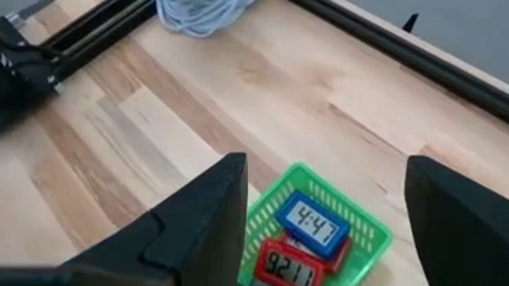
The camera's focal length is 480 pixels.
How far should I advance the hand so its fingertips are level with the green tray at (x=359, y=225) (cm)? 25 cm
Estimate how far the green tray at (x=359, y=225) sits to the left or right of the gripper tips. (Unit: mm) right: 54 mm
